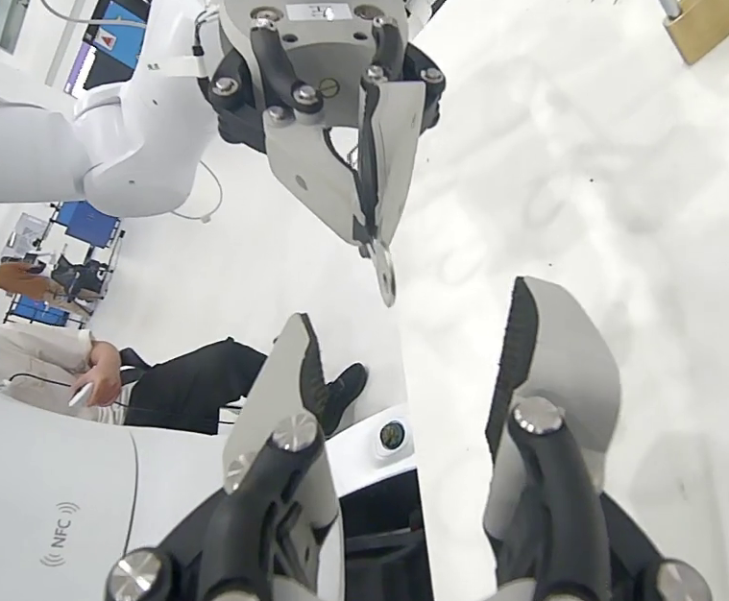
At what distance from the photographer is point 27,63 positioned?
4.86m

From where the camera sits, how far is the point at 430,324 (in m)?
0.34

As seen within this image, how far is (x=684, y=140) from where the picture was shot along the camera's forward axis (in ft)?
0.75

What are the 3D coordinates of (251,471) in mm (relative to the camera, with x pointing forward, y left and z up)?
(82, 19, -30)

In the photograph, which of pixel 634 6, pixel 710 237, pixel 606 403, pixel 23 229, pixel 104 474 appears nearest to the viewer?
pixel 606 403

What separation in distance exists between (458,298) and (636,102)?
15.8 cm

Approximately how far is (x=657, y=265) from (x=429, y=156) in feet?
0.80

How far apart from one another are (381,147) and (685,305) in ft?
0.52

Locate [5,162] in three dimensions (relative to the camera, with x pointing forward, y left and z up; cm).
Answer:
(39.7, 30.4, 11.8)

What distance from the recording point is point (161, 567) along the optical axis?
0.225ft

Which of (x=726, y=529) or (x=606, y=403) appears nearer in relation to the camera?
(x=606, y=403)

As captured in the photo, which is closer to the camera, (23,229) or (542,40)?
(542,40)

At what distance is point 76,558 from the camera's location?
0.930ft

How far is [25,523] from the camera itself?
0.907 ft

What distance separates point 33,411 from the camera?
348mm

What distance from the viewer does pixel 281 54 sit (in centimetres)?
15.7

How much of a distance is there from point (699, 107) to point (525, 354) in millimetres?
221
